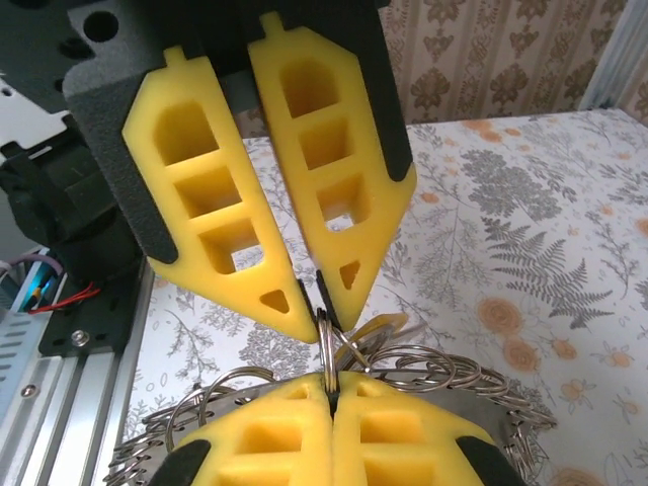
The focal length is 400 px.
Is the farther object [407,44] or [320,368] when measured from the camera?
[407,44]

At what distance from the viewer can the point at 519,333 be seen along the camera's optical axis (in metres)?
0.346

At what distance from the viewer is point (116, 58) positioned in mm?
71

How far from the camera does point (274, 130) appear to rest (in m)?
0.077

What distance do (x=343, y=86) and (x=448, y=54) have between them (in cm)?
64.3

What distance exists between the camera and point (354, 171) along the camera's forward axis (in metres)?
0.082

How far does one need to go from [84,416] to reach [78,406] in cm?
1.2

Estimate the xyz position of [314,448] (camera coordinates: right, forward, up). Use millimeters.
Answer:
(-2, 60, -32)

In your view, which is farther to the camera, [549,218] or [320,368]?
[549,218]

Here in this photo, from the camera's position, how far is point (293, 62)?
0.249 ft

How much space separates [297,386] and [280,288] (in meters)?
0.020

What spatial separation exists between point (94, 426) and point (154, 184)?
0.989ft

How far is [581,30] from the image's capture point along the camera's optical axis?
0.633 m

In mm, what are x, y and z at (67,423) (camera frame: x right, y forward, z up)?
(-197, 296, -137)

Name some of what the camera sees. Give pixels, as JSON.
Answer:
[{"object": "yellow tag", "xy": [392, 322]}, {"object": "small steel split ring", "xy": [327, 349]}]

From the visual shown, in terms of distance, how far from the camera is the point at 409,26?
0.591m

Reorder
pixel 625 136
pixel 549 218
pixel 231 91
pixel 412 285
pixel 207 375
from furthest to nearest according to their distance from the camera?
pixel 625 136 → pixel 549 218 → pixel 412 285 → pixel 207 375 → pixel 231 91

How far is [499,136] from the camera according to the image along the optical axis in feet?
1.926
